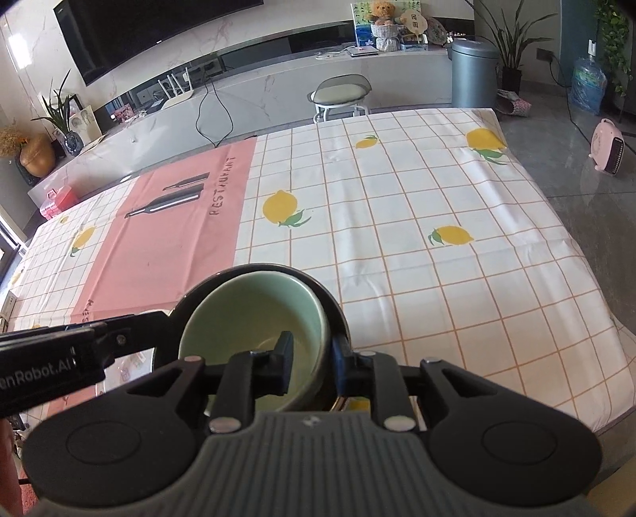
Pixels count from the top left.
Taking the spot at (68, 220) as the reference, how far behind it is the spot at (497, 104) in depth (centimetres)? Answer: 61.3
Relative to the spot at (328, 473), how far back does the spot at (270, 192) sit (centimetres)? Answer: 34.3
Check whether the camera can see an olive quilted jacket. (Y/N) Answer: N
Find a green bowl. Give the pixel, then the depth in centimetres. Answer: (254, 318), 17.5 cm
